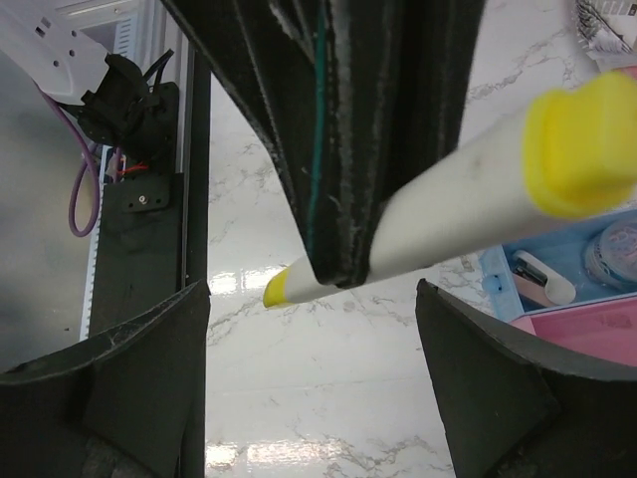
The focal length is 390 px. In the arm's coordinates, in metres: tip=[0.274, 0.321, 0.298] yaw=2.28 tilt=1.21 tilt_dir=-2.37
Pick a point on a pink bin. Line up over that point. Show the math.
Pink bin: pixel (600, 329)
Spot straight below the gripper: (311, 294)
Error right in the picture ≈ 0.235 m
Error up in the picture ≈ 0.010 m (measured parallel to the ground, though from here the point appears below the landing spot)
Picture right, in the arm's axes = (cos(yaw), sin(yaw)) = (cos(2.28), sin(2.28)) = (-0.651, 0.759)
Picture up, in the arm's axes = (-sin(yaw), cos(yaw)) = (-0.759, -0.651)
Move = error right × picture right + error up × picture up = 0.235 × (-0.651, 0.759) + 0.010 × (-0.759, -0.651) = (-0.161, 0.172) m
Goal = tip + move = (0.274, 0.321) + (-0.161, 0.172) = (0.113, 0.493) m
Distance to move = √((-0.161)² + 0.172²) = 0.236 m
Already lined up (within 0.02 m)? 0.236 ≥ 0.02, so no
